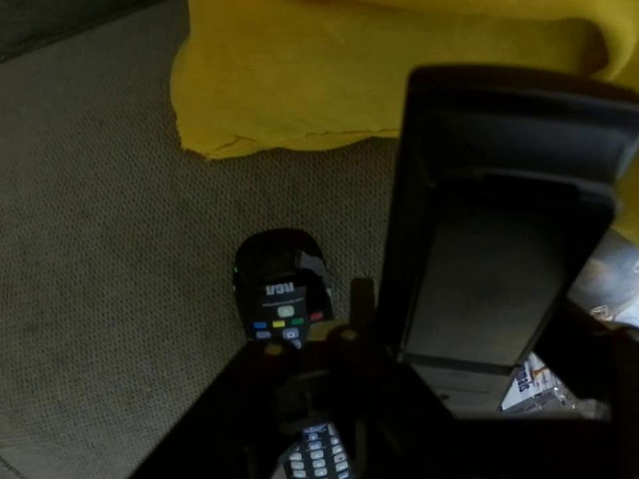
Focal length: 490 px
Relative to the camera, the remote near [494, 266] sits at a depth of 4.3 in.
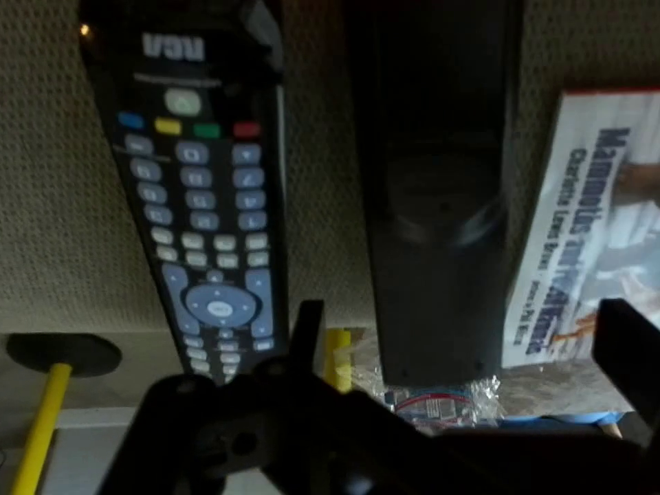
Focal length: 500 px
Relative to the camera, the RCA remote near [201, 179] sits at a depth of 5.6 in.
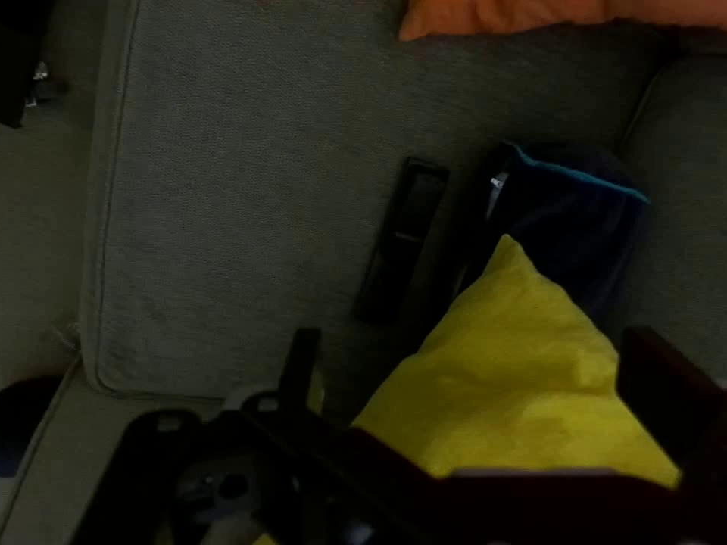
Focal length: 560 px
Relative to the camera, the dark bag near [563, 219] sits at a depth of 20.7 in.
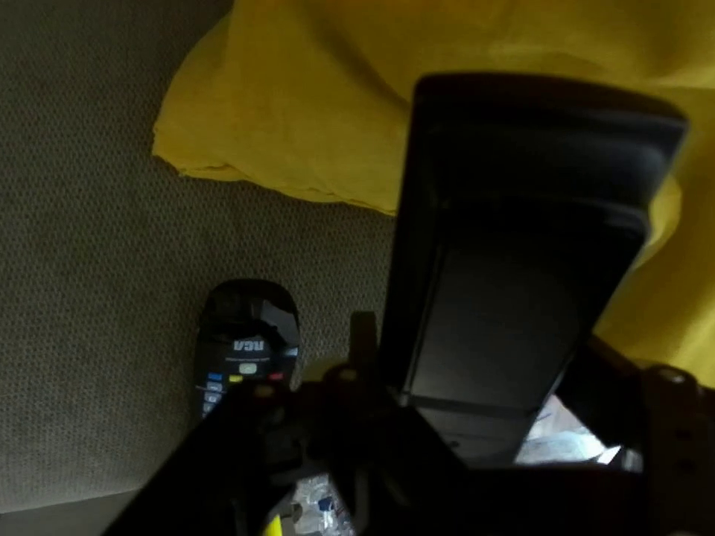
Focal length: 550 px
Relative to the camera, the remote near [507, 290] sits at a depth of 4.4 in.
